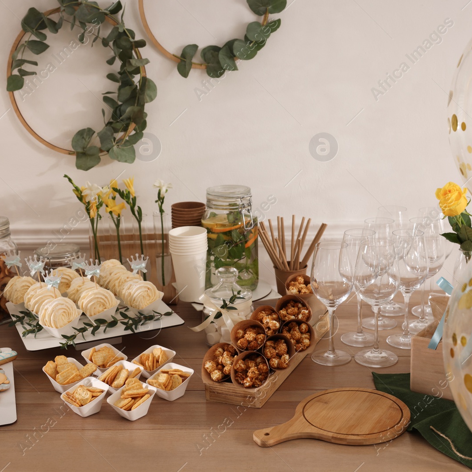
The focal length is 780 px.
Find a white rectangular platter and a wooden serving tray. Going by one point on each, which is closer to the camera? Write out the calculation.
White rectangular platter: at (108, 333), depth ≈ 137.4 cm
Wooden serving tray: at (341, 418), depth ≈ 113.3 cm
Depths: 113.3 < 137.4
Answer: wooden serving tray
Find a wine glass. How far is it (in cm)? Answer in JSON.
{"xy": [375, 291], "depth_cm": 126.0}
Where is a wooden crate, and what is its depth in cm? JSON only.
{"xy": [275, 377], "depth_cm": 121.7}
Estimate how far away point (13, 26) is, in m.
1.691
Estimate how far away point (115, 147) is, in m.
1.713
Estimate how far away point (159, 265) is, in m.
1.614
